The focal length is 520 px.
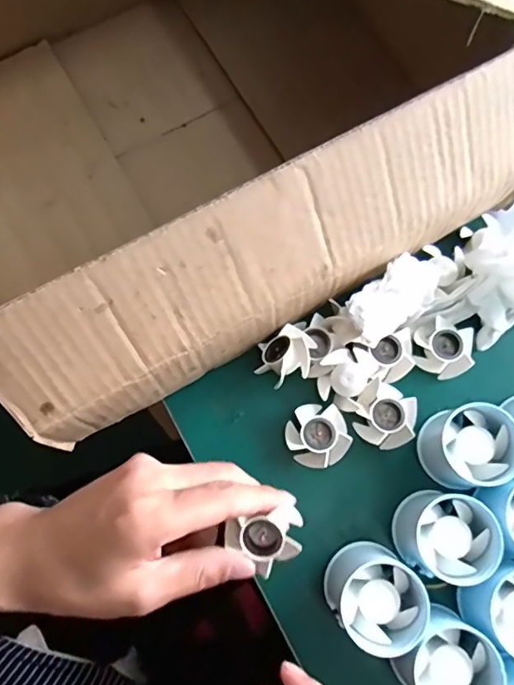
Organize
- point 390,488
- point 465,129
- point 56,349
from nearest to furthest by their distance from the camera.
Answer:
point 56,349, point 465,129, point 390,488

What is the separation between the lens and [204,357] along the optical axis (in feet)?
1.137

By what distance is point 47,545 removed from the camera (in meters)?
0.274

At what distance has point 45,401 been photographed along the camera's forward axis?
0.304 meters

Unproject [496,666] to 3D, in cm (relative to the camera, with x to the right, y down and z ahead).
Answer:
(13.7, 18.5, 29.5)

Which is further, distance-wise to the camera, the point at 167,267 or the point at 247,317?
the point at 247,317

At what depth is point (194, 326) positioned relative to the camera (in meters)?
0.320

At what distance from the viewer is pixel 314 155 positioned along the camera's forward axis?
0.984 ft

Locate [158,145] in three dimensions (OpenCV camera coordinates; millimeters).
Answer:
(-84, -169, 441)

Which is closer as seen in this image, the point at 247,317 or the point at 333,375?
the point at 247,317

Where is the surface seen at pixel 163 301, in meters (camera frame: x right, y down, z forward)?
(-0.055, -0.024, 0.305)

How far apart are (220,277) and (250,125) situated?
21.2 centimetres

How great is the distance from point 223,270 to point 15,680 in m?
0.381

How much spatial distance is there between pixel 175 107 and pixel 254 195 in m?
0.199

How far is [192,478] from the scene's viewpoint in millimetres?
286

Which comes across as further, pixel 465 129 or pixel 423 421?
pixel 423 421

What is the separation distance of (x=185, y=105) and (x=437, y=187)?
0.231 meters

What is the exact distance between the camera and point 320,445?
0.358 metres

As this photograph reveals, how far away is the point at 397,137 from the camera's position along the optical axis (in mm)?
314

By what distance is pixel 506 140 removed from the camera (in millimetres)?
347

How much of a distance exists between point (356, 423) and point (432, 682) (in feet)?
0.525

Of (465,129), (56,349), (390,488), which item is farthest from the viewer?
(390,488)

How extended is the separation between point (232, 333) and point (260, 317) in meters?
0.021
